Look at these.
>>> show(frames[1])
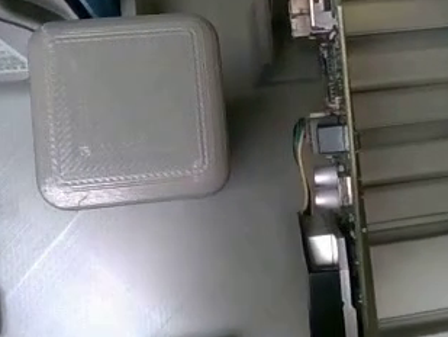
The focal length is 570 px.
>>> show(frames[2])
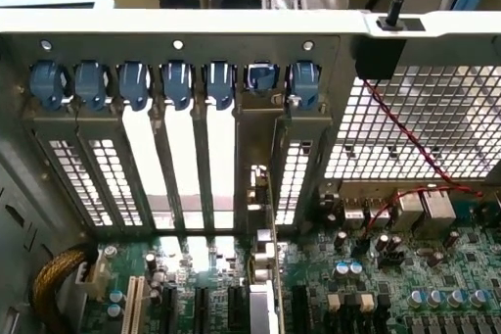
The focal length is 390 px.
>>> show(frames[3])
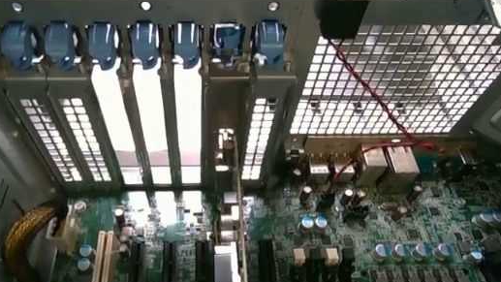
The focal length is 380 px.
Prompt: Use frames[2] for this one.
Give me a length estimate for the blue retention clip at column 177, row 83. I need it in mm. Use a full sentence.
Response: At full length, the blue retention clip at column 177, row 83 measures close to 22 mm.

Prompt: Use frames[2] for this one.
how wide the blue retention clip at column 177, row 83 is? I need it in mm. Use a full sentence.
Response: Width-wise, the blue retention clip at column 177, row 83 comes in at 13 mm.

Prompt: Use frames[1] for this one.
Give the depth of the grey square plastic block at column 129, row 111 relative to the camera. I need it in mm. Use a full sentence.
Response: The range from the camera to the grey square plastic block at column 129, row 111 is 85 mm.

